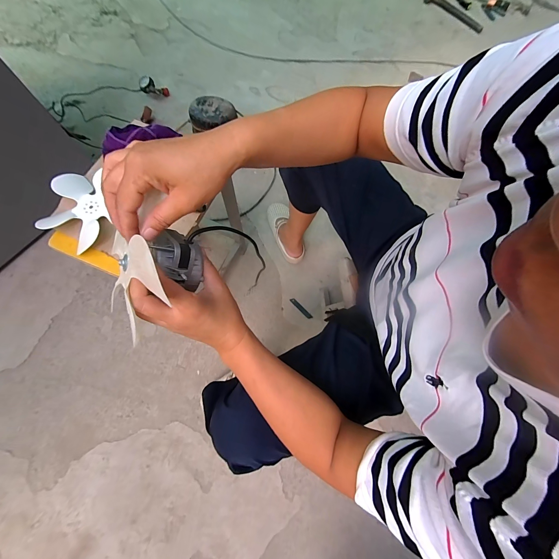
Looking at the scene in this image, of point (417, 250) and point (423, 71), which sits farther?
point (423, 71)

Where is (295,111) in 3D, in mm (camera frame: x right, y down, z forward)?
(18, -184, 283)

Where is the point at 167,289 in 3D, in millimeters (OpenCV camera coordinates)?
(-117, 11, 270)

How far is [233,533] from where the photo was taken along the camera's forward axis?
27.59 inches

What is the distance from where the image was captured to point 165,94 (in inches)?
47.06

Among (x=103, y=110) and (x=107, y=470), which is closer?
(x=107, y=470)

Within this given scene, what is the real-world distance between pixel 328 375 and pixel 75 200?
1.899 ft

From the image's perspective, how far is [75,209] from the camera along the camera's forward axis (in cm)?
49.8

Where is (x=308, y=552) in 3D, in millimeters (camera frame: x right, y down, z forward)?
(77, 728, 688)

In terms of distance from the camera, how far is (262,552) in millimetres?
682

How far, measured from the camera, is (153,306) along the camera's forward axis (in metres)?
0.277

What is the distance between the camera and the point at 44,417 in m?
0.779

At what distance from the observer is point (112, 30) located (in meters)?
1.306

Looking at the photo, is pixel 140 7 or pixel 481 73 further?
pixel 140 7

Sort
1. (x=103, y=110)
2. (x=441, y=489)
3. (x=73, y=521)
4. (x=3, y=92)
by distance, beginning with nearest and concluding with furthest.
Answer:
(x=441, y=489) < (x=73, y=521) < (x=3, y=92) < (x=103, y=110)

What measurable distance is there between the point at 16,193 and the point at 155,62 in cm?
86.9

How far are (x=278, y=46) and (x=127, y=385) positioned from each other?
1673 millimetres

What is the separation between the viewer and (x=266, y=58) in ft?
4.184

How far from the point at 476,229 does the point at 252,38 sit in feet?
5.355

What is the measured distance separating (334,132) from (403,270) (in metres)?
0.182

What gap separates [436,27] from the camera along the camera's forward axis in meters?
1.309

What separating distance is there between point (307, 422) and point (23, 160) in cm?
135.2

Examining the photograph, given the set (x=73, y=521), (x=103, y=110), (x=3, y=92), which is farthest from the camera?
(x=103, y=110)
